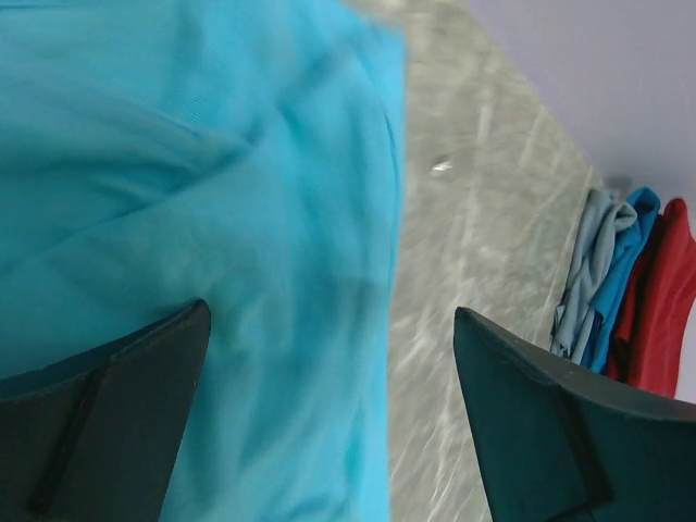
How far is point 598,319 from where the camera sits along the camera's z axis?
1.410ft

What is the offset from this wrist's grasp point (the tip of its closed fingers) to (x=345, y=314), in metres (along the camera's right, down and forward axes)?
(0.005, 0.007, 0.060)

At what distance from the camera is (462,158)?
0.866 feet

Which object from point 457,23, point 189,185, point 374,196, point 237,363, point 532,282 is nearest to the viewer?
point 189,185

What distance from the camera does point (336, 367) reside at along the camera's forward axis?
21.0 cm

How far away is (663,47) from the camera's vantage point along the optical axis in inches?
9.41

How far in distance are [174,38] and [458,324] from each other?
0.424 feet

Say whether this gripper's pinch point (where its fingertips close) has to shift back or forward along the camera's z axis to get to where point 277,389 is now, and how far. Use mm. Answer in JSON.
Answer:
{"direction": "forward", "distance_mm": 36}

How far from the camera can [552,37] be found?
0.839 feet

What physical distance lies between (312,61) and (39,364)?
0.464ft

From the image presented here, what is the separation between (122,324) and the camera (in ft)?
0.418

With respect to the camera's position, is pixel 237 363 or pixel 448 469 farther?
pixel 448 469

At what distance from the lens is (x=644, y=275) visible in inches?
16.70

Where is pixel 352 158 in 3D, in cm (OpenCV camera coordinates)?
(0.3, -4.8, 19.4)

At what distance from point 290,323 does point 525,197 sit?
9.52 inches

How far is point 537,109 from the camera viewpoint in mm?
327

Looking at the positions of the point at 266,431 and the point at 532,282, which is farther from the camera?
the point at 532,282

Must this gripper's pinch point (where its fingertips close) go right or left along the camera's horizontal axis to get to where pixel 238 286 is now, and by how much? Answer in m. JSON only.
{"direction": "left", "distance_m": 0.034}

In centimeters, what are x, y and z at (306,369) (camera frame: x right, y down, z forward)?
(-1.8, 4.8, 19.5)

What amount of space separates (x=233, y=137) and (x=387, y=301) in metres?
0.122

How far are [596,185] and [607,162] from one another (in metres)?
0.047

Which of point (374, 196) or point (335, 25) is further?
point (374, 196)

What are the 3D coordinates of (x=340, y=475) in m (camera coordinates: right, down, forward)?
(-0.003, 0.115, 0.229)

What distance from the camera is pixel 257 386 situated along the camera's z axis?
0.581 ft

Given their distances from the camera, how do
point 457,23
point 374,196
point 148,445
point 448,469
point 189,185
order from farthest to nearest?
1. point 448,469
2. point 457,23
3. point 374,196
4. point 189,185
5. point 148,445

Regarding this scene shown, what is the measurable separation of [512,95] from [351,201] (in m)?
0.173

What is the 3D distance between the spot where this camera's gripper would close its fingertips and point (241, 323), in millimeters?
37
